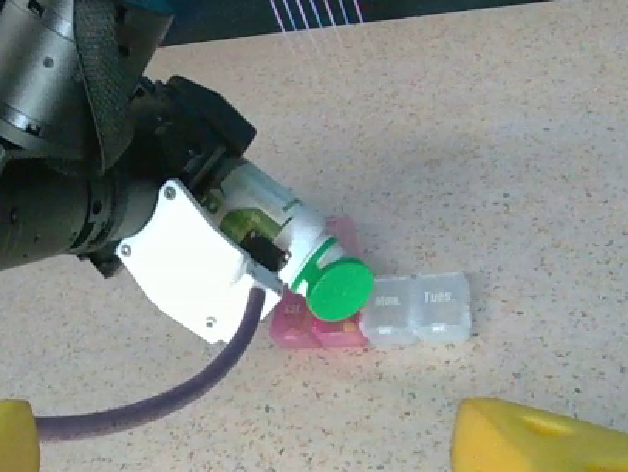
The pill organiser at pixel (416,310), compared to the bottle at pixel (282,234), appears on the right side in the image.
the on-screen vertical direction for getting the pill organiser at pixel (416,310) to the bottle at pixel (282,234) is up
